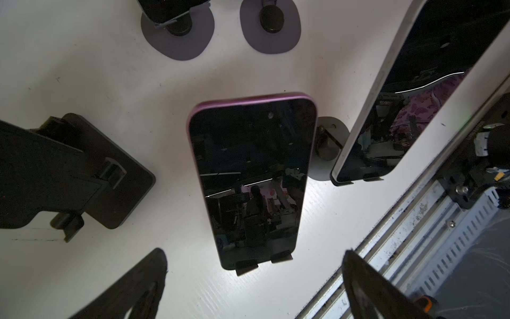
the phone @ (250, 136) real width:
71mm.
